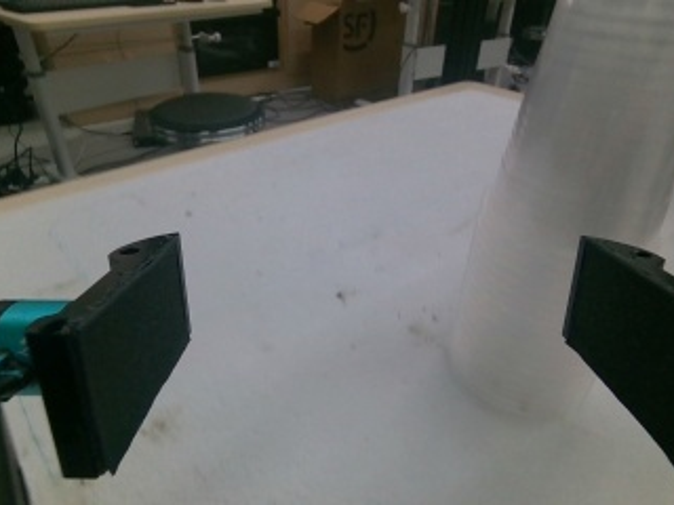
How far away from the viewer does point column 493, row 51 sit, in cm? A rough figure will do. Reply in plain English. The distance from the camera to point column 493, row 51 is 251 cm.
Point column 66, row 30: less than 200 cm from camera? yes
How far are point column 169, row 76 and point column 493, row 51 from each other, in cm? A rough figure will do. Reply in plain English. The segment joining point column 169, row 76 and point column 493, row 51 has a length of 174 cm.
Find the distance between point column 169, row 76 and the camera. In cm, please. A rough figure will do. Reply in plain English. Relative to the camera, point column 169, row 76 sits at a depth of 177 cm.
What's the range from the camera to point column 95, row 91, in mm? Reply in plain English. The distance from the camera to point column 95, row 91 is 1614 mm.
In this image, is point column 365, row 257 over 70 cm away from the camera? no
